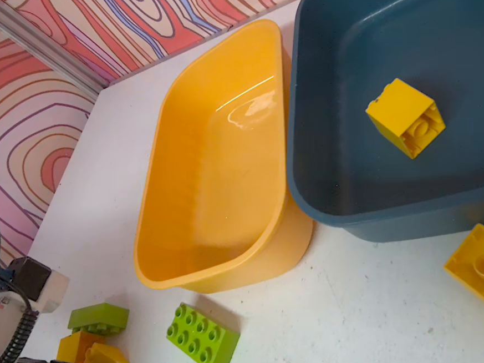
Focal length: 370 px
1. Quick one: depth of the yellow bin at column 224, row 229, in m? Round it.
I'd estimate 0.37 meters.
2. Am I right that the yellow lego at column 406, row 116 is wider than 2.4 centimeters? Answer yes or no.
yes
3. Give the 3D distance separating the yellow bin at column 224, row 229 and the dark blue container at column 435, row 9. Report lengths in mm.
approx 266 millimeters
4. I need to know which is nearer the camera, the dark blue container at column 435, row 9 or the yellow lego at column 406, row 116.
The yellow lego is the nearer one.
